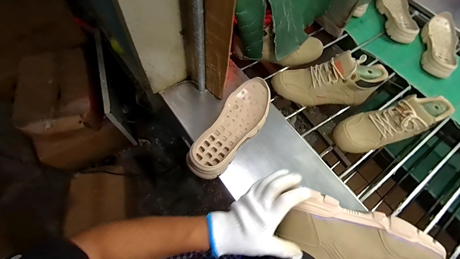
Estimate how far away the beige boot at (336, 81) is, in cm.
60.5
